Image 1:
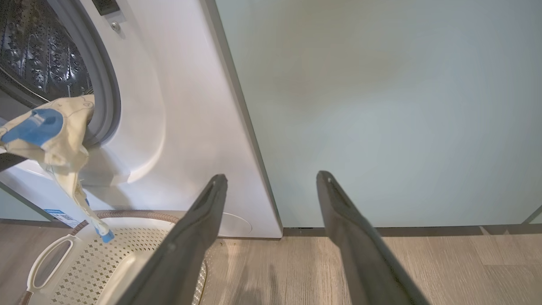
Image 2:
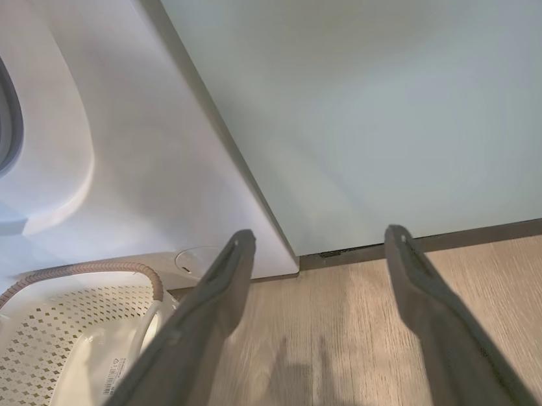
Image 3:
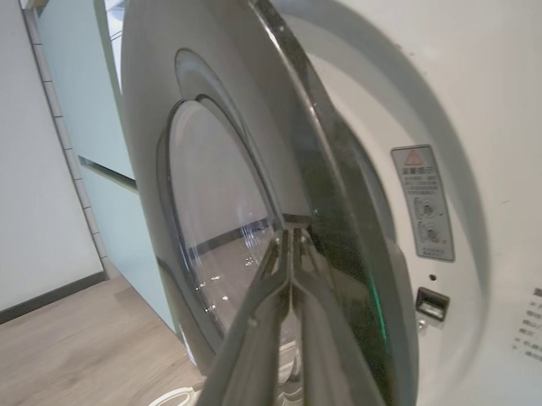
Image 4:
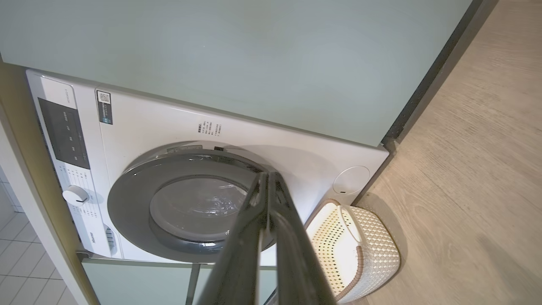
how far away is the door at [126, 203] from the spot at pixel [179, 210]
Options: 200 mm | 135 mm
135 mm
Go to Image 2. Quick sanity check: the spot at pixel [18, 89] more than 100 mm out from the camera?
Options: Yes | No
Yes
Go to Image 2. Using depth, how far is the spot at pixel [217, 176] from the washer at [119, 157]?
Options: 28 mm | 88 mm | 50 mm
88 mm
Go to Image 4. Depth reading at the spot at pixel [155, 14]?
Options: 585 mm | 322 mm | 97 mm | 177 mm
322 mm
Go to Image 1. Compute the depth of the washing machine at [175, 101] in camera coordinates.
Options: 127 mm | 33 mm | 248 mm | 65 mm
248 mm
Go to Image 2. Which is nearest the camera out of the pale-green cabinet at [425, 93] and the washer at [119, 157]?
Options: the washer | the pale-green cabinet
the pale-green cabinet
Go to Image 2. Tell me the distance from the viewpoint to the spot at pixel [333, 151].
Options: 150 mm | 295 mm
295 mm
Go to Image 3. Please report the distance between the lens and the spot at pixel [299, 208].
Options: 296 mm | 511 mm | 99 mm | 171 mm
99 mm
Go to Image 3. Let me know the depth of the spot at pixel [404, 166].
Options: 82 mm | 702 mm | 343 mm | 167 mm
167 mm
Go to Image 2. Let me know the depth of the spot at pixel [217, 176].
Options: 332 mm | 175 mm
332 mm
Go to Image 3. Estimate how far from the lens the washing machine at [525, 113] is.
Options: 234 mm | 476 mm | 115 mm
115 mm
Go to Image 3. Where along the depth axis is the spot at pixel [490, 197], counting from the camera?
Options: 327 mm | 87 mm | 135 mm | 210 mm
135 mm
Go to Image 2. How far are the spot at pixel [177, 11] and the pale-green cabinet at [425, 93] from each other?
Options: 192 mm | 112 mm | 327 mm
192 mm
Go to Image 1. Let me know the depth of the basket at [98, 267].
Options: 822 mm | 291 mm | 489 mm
489 mm
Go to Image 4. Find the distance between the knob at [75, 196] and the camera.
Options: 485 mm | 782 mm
485 mm
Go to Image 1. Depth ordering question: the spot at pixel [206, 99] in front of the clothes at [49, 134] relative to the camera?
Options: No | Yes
Yes
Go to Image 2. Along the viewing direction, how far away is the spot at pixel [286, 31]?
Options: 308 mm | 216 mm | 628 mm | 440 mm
216 mm
